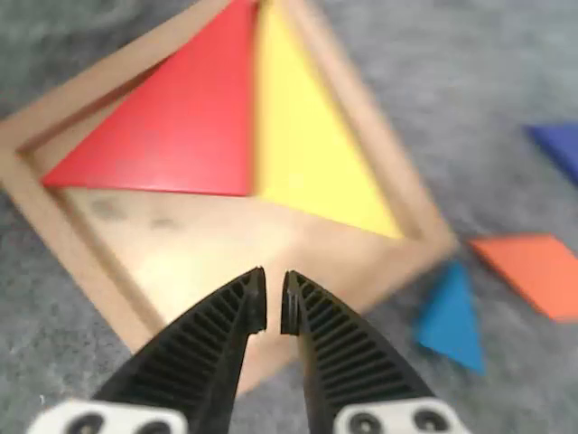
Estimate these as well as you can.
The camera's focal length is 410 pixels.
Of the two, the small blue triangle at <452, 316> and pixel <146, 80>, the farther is the small blue triangle at <452, 316>.
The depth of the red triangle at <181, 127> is 0.138 m.
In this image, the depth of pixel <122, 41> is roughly 0.142 m.
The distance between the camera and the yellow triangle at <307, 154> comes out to 0.145 m.
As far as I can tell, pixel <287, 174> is 0.145 m from the camera.
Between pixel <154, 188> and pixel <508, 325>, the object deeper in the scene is pixel <508, 325>.
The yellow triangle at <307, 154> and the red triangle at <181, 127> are 0.044 m apart.
